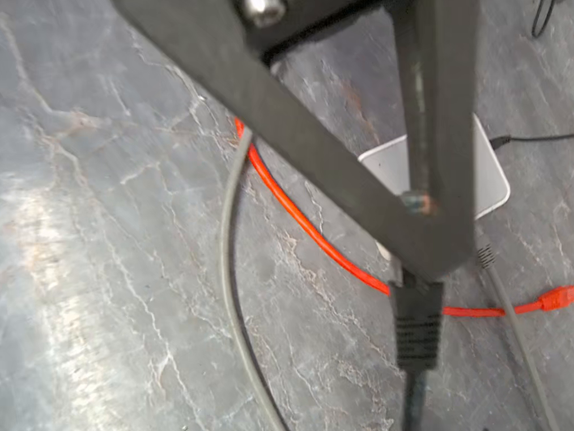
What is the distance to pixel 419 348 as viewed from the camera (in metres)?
0.092

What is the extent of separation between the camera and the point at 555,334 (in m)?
0.249

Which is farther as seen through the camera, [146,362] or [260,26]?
[146,362]

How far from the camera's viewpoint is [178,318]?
23.8cm

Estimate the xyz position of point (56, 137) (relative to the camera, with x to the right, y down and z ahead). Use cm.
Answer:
(-12.3, -3.9, 25.6)

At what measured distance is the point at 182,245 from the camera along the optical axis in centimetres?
24.7

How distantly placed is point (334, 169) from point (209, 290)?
18.0 centimetres

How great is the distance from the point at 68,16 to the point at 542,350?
37.4 centimetres

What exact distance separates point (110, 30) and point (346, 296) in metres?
0.209

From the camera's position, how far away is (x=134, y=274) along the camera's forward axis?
24.2 cm

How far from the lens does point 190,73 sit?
70mm

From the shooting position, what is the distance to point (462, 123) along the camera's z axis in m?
0.076

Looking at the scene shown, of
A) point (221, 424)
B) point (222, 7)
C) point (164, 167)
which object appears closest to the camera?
point (222, 7)

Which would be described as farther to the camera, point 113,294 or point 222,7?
point 113,294

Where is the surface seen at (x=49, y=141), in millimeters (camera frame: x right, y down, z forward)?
(-125, -37, 255)

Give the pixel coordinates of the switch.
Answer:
(488, 176)

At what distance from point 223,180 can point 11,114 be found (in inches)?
4.39

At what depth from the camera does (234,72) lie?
7.1cm
